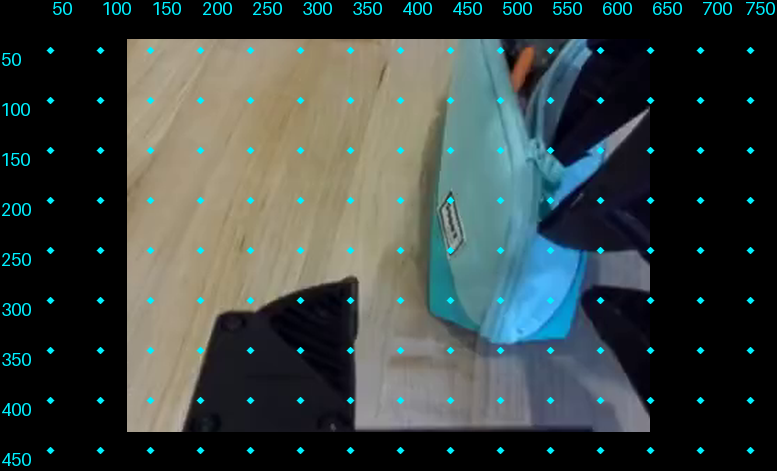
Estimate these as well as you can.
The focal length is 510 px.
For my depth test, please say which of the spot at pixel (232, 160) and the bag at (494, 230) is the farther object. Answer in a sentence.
Out of the spot at pixel (232, 160) and the bag at (494, 230), the one further from the camera is the spot at pixel (232, 160).
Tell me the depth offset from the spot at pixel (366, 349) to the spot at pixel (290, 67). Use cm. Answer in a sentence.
The additional distance from the camera to the spot at pixel (290, 67), beyond the spot at pixel (366, 349), is 12.1 centimetres.
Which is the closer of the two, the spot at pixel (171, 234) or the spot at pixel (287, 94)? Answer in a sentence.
Checking the spot at pixel (171, 234) against the spot at pixel (287, 94), the one with less depth is the spot at pixel (171, 234).
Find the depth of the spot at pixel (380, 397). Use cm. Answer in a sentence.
The spot at pixel (380, 397) has a depth from the camera of 26.2 centimetres.
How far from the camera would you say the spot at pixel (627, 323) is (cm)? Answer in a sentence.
Judging by eye, the spot at pixel (627, 323) is 15.3 centimetres from the camera.
